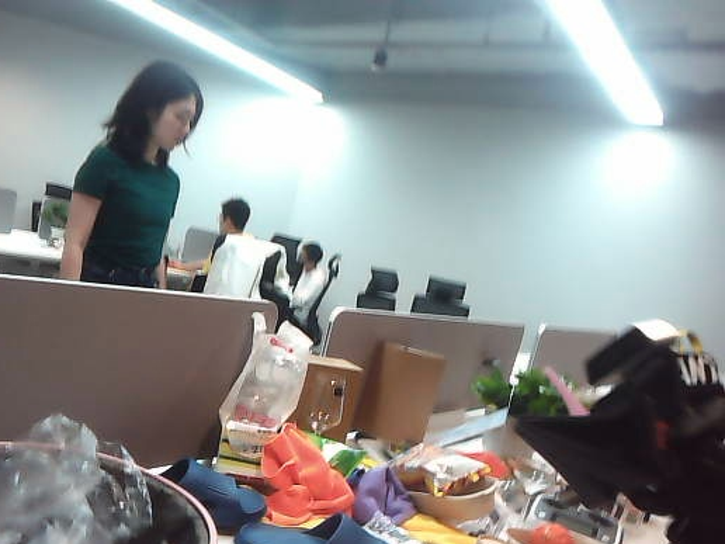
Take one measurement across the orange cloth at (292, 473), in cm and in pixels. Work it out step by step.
Real size ≈ 12.9 cm
Edges: (264, 477), (335, 469)
Size in the image = √((335 - 264)² + (477 - 469)²) = 71 px
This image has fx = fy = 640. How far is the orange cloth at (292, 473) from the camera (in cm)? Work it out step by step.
Distance from the camera = focal length × real size / size in the image = 640 × 12.9 / 71 = 116.3 cm
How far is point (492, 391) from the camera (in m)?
1.689
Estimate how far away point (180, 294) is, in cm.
106.9
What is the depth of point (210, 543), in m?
0.446
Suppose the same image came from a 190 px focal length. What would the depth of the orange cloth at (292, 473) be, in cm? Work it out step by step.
Distance from the camera = focal length × real size / size in the image = 190 × 12.9 / 71 = 34.5 cm
